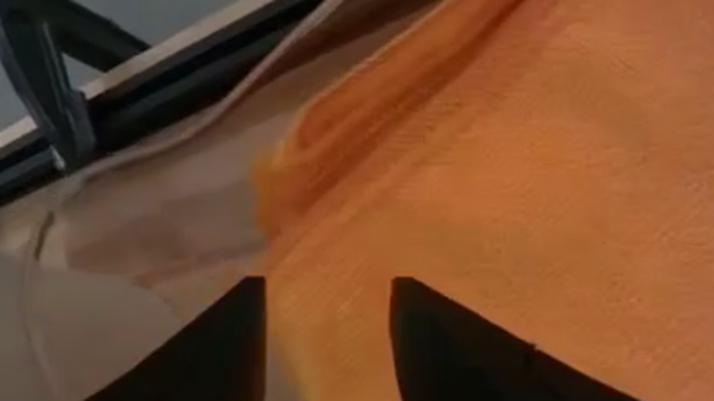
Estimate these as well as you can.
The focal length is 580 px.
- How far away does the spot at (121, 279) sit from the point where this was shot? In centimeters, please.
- 23.3 cm
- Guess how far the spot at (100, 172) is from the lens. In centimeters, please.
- 24.7 cm
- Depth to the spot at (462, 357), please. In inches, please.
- 3.0 in
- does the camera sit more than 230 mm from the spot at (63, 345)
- no
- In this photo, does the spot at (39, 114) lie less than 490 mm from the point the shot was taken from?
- yes
